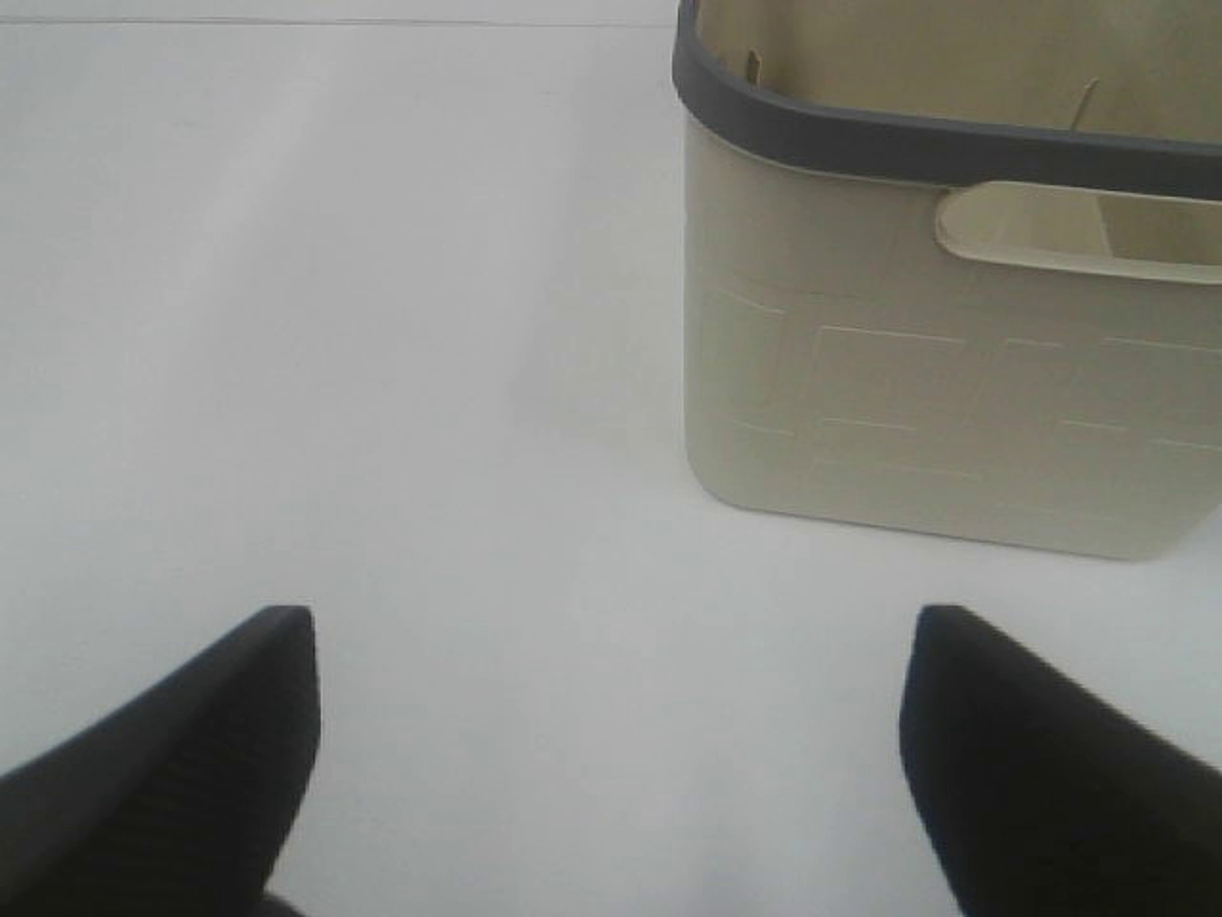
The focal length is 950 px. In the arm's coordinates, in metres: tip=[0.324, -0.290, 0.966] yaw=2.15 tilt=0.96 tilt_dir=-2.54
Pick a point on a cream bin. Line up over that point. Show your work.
Cream bin: pixel (919, 381)
Going straight down, the gripper lands: below the picture
Offset right in the picture ≈ 0.105 m
Offset up in the picture ≈ 0.152 m
Picture right, in the arm's axes = (cos(yaw), sin(yaw)) = (cos(2.15), sin(2.15)) = (-0.547, 0.837)
Picture up, in the arm's axes = (-sin(yaw), cos(yaw)) = (-0.837, -0.547)
Move = offset right × picture right + offset up × picture up = 0.105 × (-0.547, 0.837) + 0.152 × (-0.837, -0.547) = (-0.185, 0.005) m
Target = tip + move = (0.324, -0.290) + (-0.185, 0.005) = (0.139, -0.285) m
Distance to move = √((-0.185)² + 0.005²) = 0.185 m
Lined up already (within 0.02 m)? 0.185 ≥ 0.02, so no
